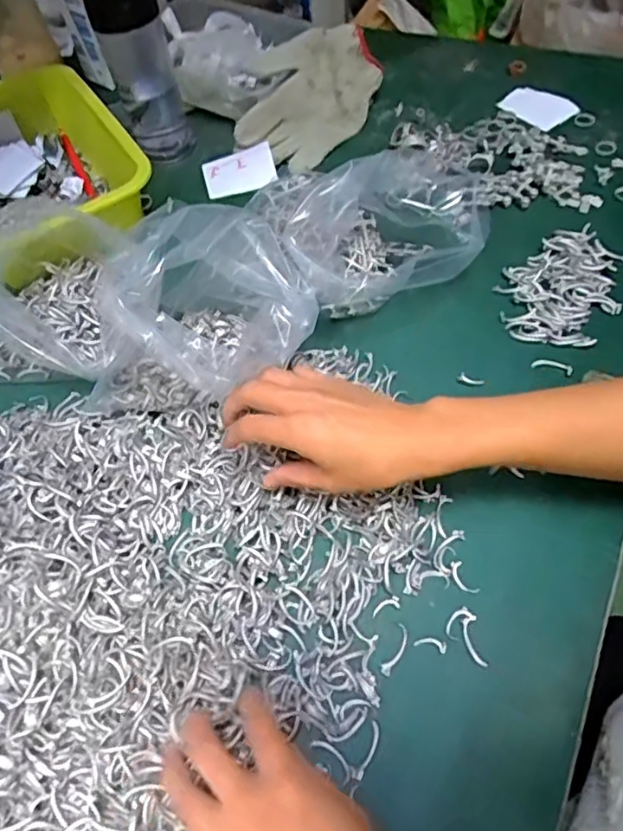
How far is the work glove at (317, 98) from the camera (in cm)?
66.2
